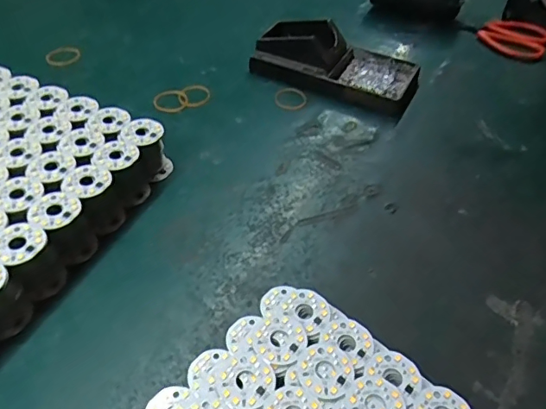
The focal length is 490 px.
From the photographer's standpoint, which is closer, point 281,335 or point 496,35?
point 281,335

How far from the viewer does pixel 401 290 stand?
32.8 centimetres

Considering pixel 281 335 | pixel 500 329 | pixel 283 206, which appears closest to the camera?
pixel 281 335

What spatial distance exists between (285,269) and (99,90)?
26.8 cm

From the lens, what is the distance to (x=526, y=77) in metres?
0.547

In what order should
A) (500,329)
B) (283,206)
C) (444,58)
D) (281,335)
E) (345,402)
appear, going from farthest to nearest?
(444,58), (283,206), (500,329), (281,335), (345,402)

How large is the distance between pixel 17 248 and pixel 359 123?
0.302m

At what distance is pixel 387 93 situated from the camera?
0.486 meters

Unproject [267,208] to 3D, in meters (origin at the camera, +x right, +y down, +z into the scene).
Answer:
(-0.004, 0.003, 0.372)

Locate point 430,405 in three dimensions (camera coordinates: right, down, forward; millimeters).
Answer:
(83, 107, 258)

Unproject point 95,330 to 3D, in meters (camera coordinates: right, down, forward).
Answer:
(-0.108, 0.076, 0.296)

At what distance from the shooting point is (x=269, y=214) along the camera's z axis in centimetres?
36.9

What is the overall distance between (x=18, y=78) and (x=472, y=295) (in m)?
0.396

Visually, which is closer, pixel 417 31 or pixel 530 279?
pixel 530 279

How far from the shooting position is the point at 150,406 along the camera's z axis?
0.264 meters

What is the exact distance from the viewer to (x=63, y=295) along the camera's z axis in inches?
12.30

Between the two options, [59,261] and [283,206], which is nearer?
[59,261]

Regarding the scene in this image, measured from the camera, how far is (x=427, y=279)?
33.6cm

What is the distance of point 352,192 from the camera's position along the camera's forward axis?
38.9cm

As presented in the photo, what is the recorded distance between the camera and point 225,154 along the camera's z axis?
1.365ft

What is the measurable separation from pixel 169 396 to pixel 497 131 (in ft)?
1.205

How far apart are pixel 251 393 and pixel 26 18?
1.751ft

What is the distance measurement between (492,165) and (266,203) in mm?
204
